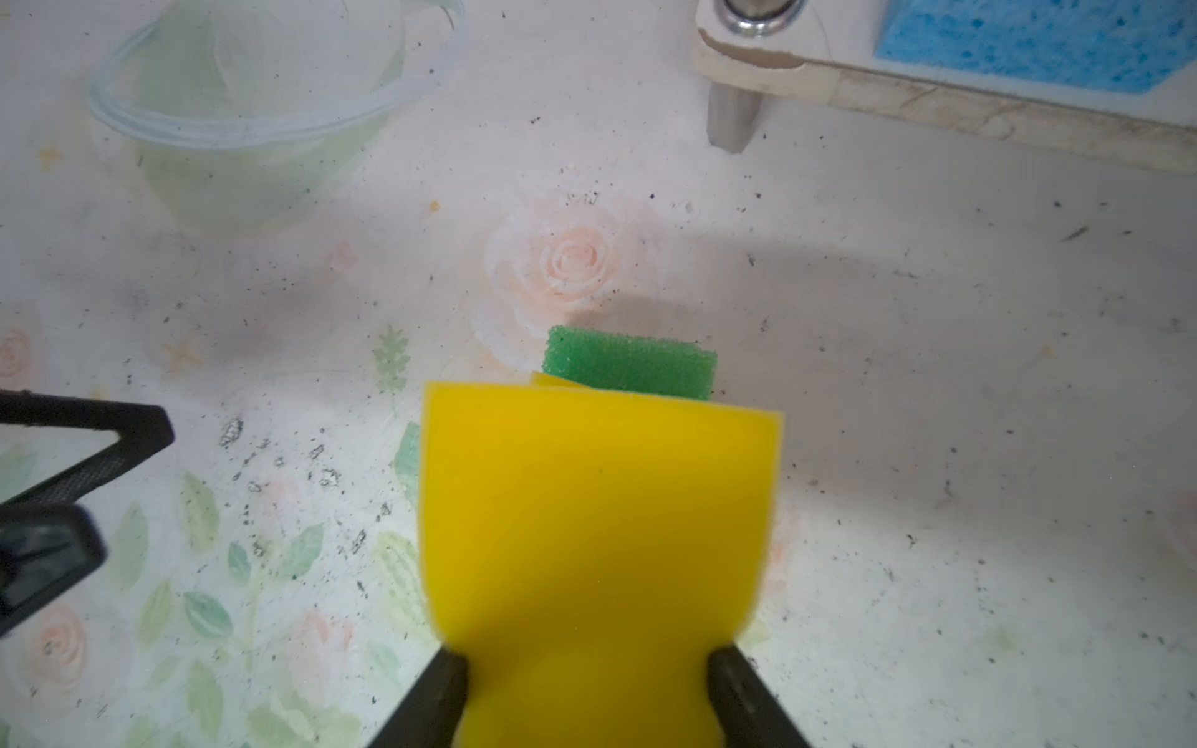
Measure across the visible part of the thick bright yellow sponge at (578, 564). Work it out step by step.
Physical span ≈ 6.5 cm
Opposite edges: (421, 559), (762, 572)
Span in the image = √((762 − 421)² + (572 − 559)²) = 341 px
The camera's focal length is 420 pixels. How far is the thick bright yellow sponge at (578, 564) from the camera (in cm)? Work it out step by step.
Distance = focal length × physical span ÷ span in the image = 420 × 6.5 ÷ 341 = 8.0 cm
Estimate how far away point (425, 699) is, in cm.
6.8
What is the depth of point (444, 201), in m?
0.234
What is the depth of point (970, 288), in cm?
18.5
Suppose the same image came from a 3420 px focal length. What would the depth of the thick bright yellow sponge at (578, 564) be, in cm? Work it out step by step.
Distance = focal length × physical span ÷ span in the image = 3420 × 6.5 ÷ 341 = 65.2 cm
